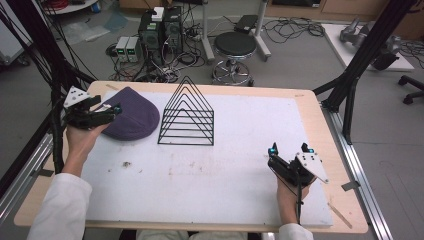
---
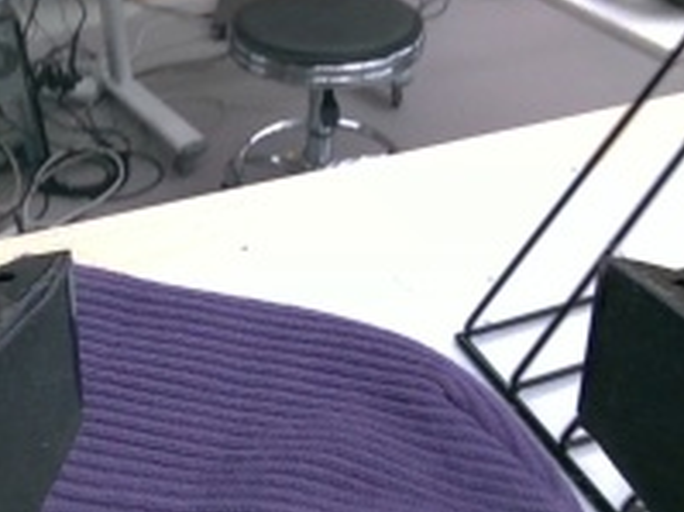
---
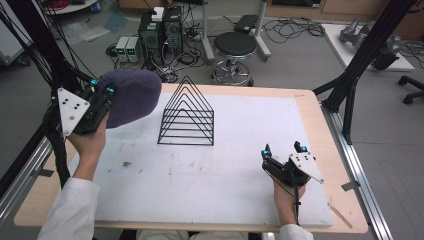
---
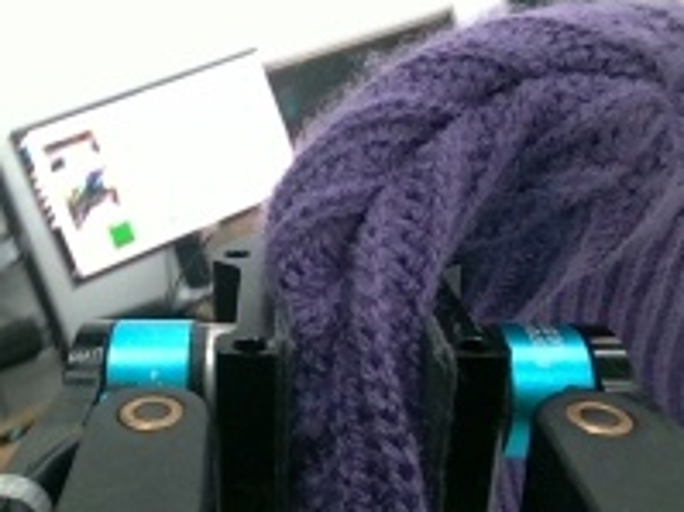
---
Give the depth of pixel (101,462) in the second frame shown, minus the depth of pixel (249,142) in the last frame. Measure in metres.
-1.55 m
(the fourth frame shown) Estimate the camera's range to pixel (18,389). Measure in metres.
about 2.95 m
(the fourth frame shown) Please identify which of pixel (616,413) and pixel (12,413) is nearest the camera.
pixel (616,413)
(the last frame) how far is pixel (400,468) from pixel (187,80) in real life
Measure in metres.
about 1.74 m
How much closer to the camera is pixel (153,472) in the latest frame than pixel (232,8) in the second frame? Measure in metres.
2.28 m
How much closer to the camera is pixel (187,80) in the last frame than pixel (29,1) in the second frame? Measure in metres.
0.70 m
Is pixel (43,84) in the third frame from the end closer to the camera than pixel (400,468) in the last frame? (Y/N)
N
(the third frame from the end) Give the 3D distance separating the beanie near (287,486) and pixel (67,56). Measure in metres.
about 1.99 m
